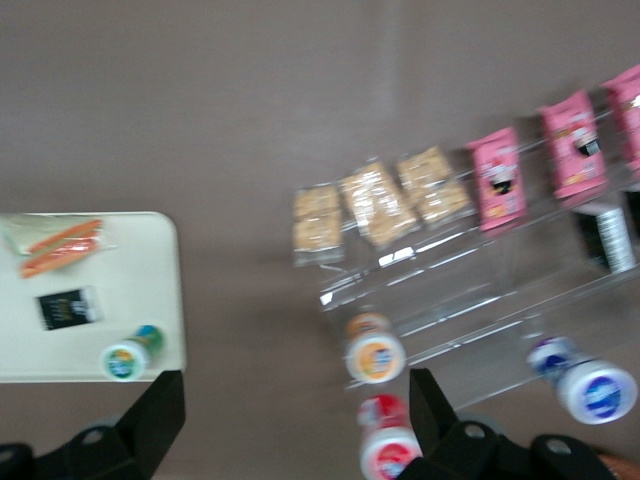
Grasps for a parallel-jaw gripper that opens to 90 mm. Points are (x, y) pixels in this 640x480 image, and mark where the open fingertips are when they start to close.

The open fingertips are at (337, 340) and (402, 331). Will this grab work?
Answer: Yes

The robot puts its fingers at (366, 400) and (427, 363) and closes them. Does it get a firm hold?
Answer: No

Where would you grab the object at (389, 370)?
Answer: [[338, 358], [407, 341]]

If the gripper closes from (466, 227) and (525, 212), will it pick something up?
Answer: No

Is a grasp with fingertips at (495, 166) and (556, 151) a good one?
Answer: No

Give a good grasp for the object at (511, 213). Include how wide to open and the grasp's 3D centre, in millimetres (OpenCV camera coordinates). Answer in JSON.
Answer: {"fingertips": [[461, 188], [521, 176]], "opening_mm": 82, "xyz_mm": [227, -79, 522]}

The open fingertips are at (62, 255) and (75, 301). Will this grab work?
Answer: No

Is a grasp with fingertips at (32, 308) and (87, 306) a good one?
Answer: No

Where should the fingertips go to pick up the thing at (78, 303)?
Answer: [[66, 282], [79, 328]]

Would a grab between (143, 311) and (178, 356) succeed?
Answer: No

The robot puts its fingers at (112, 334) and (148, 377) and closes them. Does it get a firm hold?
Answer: Yes

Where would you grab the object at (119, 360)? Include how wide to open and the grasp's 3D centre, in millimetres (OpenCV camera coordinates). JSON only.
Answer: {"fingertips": [[114, 334], [151, 373]], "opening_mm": 76, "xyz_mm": [-270, 161, 540]}

